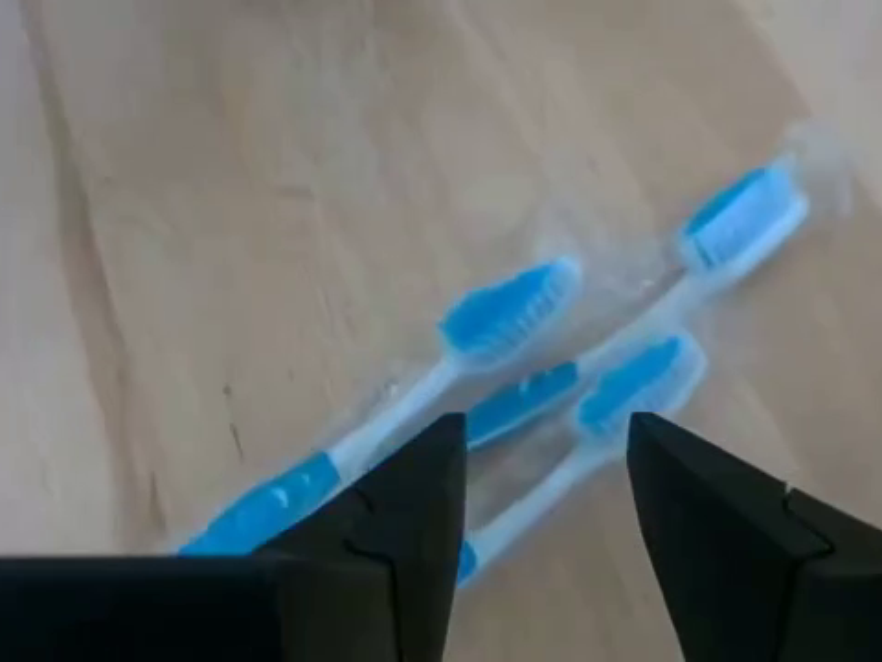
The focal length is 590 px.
Still short of the blue-white toothbrush at (746, 221) after the jaws advance 2 inches straight ahead? Answer: No.
to reach the blue-white toothbrush at (746, 221) do the jaws go right? Answer: Yes.
